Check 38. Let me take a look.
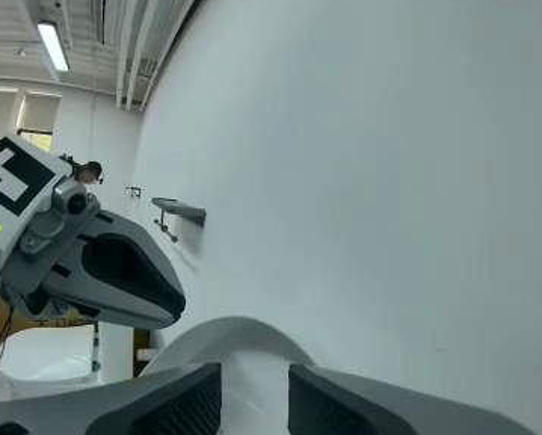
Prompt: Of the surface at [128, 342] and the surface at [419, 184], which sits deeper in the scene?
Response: the surface at [128, 342]

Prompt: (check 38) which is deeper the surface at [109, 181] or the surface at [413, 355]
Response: the surface at [109, 181]

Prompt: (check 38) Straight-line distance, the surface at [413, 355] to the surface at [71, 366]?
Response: approx. 106.0 cm

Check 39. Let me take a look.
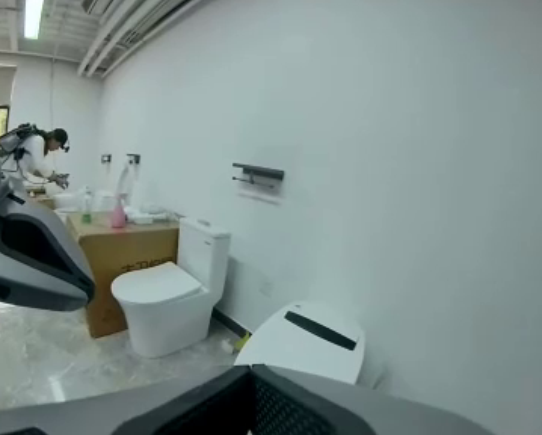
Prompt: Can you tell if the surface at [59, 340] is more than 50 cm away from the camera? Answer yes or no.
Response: yes

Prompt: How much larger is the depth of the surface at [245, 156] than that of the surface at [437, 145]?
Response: approx. 56.4 cm

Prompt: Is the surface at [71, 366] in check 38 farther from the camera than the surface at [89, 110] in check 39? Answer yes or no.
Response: no

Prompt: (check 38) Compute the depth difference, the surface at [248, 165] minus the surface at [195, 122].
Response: approx. -36.2 cm

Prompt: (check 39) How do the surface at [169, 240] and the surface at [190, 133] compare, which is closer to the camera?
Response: the surface at [169, 240]

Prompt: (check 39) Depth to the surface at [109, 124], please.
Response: approx. 299.1 cm

